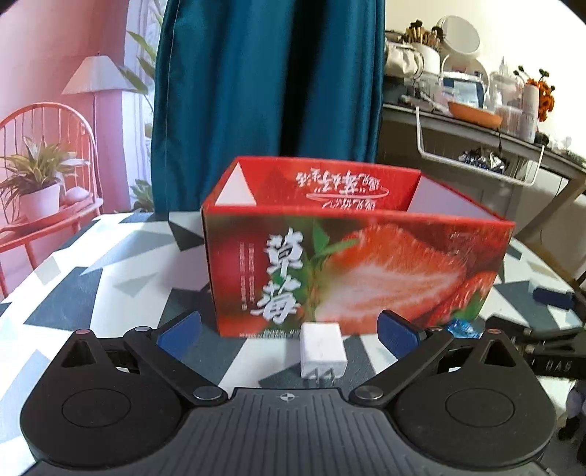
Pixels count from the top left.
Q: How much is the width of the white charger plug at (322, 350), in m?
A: 0.038 m
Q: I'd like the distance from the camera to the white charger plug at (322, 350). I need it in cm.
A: 21.4 cm
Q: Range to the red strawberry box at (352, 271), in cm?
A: 22.0 cm
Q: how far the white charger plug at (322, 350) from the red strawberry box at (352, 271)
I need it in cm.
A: 6.9 cm
